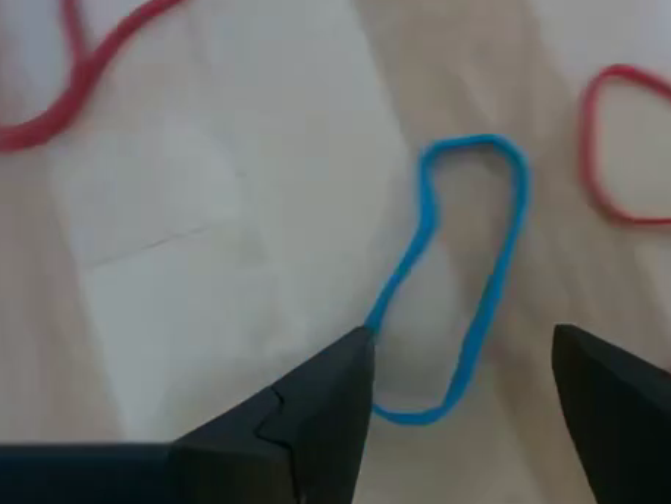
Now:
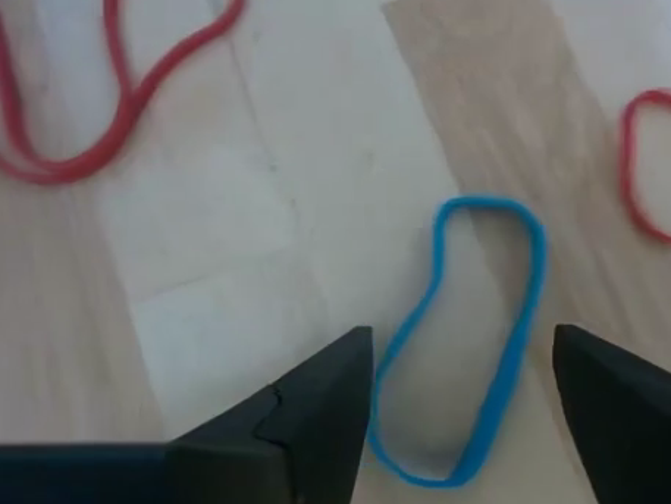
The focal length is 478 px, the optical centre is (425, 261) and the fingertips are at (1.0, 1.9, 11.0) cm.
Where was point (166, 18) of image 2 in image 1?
out of view
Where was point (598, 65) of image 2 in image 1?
[564, 40]
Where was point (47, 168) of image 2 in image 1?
[0, 133]
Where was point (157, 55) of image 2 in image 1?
[113, 22]
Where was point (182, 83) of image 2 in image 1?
[138, 51]
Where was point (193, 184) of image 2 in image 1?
[145, 153]
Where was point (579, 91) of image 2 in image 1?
[543, 67]
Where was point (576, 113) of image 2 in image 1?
[539, 91]
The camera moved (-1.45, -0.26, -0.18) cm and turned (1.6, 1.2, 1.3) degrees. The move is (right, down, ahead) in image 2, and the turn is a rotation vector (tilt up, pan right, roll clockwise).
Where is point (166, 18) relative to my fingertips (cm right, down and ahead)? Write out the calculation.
In image 1: out of view, so can't triangulate
Estimated depth ≈ 12.6 cm
Right of the camera = (x − centre x) × depth ÷ focal length = (166 − 425) × 12.6 ÷ 478 = -6.8 cm
Down from the camera = (y − centre y) × depth ÷ focal length = (18 − 261) × 12.6 ÷ 478 = -6.4 cm
Offset = (right, down, depth) − fingertips = (-6.8, -6.4, 12.6) − (1.0, 1.9, 11.0) = (-7.8, -8.3, 1.6) cm
Would closing now pinch that exact spot? no
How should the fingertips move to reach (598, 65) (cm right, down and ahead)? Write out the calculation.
In image 1: (564, 40)
Lens distortion: small
Corrected for the turn = (564, 40) rotated by (-1.6, -1.2, -1.3) degrees = (547, 54)
Disparity in x = 547 − 598 = -51 px
Pixels from centre = 547 − 425 = 122 px
Depth = (focal length × move right − pixels from centre × move ahead) ÷ disparity = (478 × (-1.45) − 122 × (-0.18)) ÷ (-51) = (-693.1 − (-21.96)) ÷ (-51) = -671.14 ÷ (-51) = 13.2 cm
Right of the camera = (x − centre x) × depth ÷ focal length = (598 − 425) × 13.2 ÷ 478 = 4.8 cm
Down from the camera = (y − centre y) × depth ÷ focal length = (65 − 261) × 13.2 ÷ 478 = -5.4 cm
Offset = (right, down, depth) − fingertips = (4.8, -5.4, 13.2) − (1.0, 1.9, 11.0) = (3.8, -7.3, 2.2) cm
Would closing now pinch that exact spot? no
